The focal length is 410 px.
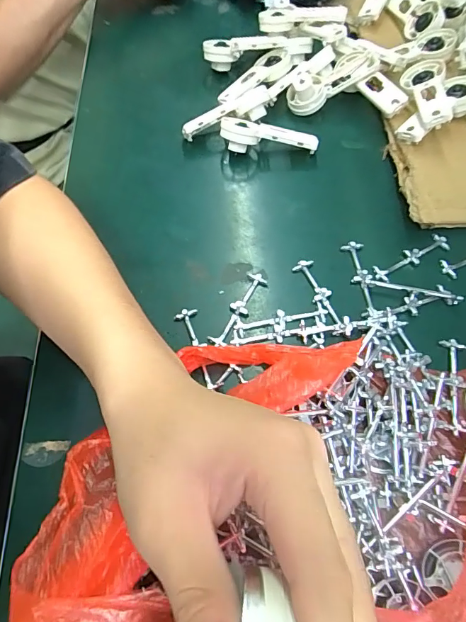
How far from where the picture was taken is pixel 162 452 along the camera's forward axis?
0.154 m

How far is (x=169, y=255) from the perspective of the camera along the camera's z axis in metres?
0.355

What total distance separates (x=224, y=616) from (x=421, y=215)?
1.063 ft

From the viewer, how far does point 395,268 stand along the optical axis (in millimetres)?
340

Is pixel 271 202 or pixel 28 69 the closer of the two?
pixel 271 202

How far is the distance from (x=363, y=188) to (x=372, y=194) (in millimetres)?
10

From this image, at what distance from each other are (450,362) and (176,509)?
0.785ft

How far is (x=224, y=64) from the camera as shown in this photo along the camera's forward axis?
18.05 inches

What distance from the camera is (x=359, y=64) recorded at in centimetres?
41.8

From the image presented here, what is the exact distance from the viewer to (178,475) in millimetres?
148

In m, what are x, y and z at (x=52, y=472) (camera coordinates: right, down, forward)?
(-0.123, 0.110, 0.278)

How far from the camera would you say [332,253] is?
350 millimetres

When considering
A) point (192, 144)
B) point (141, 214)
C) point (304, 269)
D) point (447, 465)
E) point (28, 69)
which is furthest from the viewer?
point (28, 69)

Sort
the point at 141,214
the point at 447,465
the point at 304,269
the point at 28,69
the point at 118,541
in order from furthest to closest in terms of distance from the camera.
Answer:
the point at 28,69, the point at 141,214, the point at 304,269, the point at 447,465, the point at 118,541

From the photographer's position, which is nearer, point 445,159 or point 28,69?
point 445,159

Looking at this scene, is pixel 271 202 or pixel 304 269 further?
pixel 271 202

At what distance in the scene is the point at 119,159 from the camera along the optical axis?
0.417 m

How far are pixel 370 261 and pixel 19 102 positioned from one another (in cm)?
53.3

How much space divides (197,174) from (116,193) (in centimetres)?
8.1

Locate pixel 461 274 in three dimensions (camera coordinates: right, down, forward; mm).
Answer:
(188, -30, 339)

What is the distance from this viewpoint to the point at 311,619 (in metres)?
0.113

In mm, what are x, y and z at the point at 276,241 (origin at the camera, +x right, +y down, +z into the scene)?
(38, -60, 355)

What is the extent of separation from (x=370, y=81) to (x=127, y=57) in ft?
0.998
